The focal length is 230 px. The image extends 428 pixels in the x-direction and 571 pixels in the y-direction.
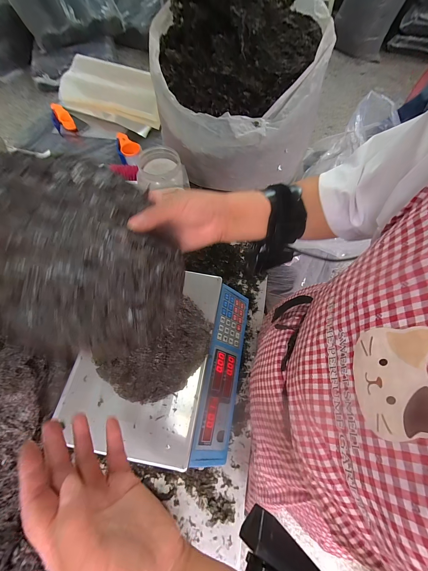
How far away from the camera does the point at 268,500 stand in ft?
1.159

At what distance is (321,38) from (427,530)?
0.928 m

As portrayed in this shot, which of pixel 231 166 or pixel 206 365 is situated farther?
pixel 231 166

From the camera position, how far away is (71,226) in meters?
0.200

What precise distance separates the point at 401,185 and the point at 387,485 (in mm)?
227

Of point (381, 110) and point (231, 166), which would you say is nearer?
point (231, 166)

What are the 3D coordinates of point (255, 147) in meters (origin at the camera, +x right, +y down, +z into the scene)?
(0.111, -0.369, 0.623)

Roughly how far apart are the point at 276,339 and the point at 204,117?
51.8cm

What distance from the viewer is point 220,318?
48.5 centimetres

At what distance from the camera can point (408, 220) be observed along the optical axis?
0.177 meters

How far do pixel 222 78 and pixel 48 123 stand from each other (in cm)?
93.7

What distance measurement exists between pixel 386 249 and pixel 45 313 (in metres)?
0.260

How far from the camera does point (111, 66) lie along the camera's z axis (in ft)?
3.262

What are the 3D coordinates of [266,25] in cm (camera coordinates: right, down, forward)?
(13.5, -66.5, 59.5)

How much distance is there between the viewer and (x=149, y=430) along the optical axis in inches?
14.43

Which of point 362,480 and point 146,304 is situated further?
point 146,304

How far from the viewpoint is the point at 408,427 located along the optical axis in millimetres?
128

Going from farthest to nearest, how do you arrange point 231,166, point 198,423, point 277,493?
point 231,166 > point 198,423 > point 277,493

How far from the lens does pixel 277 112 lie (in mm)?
618

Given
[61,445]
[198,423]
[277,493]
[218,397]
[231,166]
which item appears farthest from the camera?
[231,166]

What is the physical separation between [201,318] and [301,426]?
24.9cm

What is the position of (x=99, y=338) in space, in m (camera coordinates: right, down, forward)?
(-0.088, 0.040, 0.178)

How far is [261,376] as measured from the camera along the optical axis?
13.64 inches
